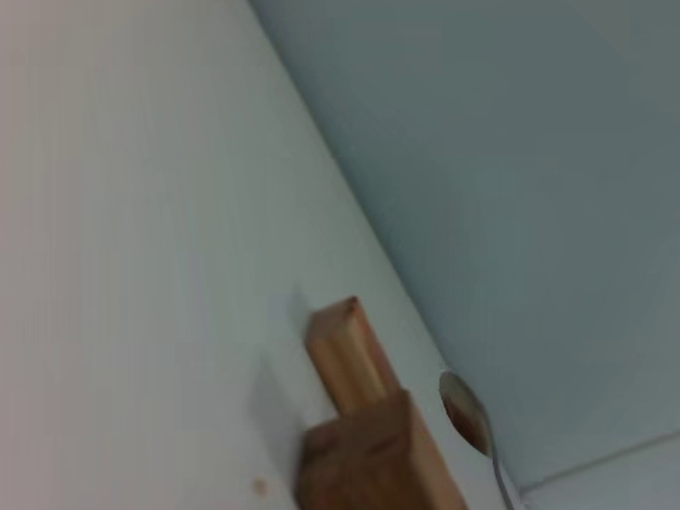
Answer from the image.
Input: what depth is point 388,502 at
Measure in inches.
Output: 7.6 in
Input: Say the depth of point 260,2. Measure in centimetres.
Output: 44.0 cm
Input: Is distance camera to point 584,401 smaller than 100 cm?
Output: yes
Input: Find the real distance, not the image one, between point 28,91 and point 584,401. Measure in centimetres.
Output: 48.8 cm
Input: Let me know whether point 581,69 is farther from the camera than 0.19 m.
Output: yes
